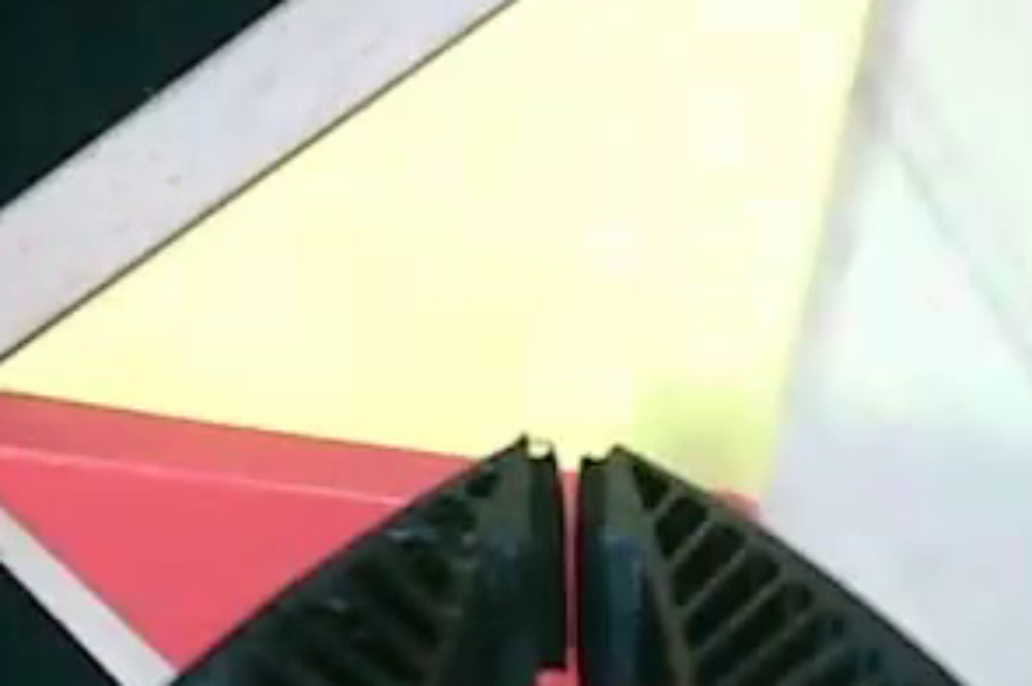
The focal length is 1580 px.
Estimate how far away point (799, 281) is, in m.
0.14
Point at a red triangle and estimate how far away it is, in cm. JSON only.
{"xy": [187, 523], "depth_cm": 14.3}
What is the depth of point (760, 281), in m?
0.14
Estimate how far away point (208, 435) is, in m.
0.14
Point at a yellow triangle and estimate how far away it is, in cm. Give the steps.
Location: (561, 239)
Edge pixels: (454, 51), (758, 483)
Apparent size = √((758 - 454)² + (483 - 51)²) = 528 px
Physical size ≈ 4.8 cm
Depth = focal length · physical size / apparent size = 1580 · 4.8 / 528 = 14.4 cm
